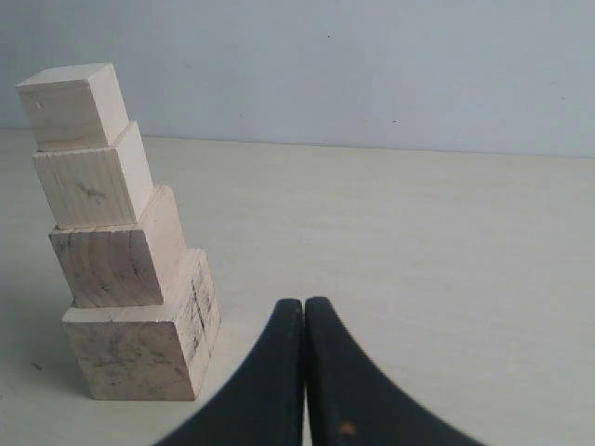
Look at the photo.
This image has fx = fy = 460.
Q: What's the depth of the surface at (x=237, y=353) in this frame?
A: 37.0 centimeters
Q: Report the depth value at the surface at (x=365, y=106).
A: 66.8 centimeters
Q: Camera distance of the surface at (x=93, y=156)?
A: 26.0 centimeters
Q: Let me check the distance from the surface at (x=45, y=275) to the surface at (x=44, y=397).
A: 17.1 centimeters
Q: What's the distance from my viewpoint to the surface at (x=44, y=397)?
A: 35.0 centimeters
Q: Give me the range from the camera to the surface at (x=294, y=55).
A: 66.4 centimeters
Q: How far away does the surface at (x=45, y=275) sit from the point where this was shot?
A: 48.8 centimeters
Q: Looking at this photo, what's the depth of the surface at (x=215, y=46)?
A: 69.8 centimeters
